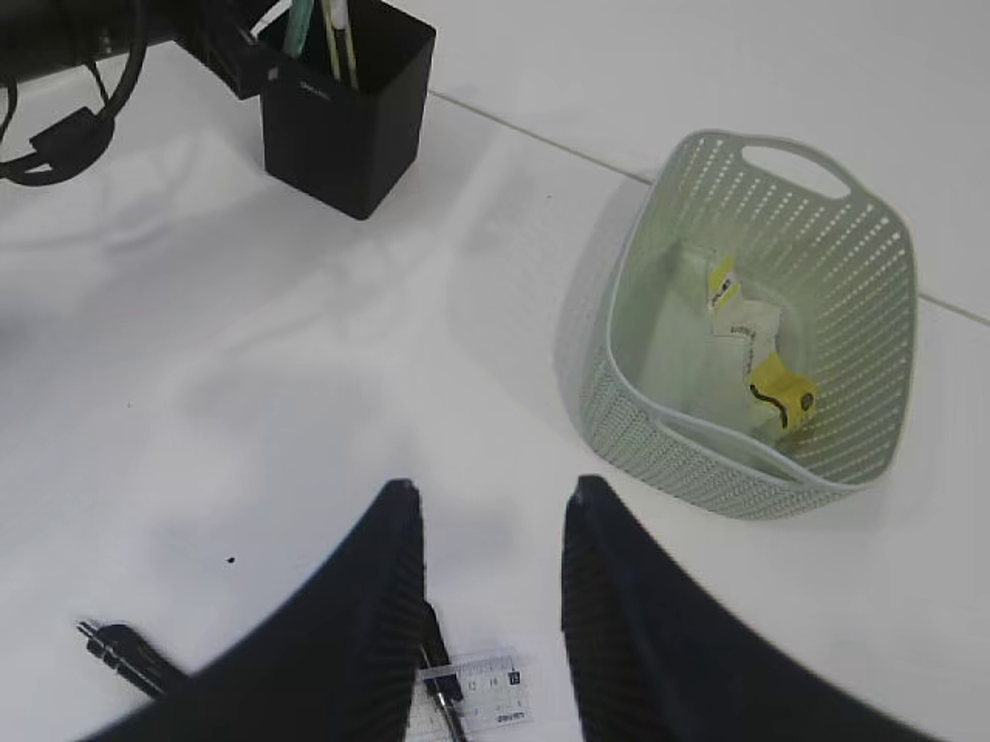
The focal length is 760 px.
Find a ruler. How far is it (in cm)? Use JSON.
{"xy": [492, 684], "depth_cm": 34.6}
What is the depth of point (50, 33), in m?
0.290
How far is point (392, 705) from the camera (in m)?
0.086
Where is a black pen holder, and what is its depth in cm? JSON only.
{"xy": [342, 142], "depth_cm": 43.3}
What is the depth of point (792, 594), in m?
0.407
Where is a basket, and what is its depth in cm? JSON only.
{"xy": [826, 258], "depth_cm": 49.2}
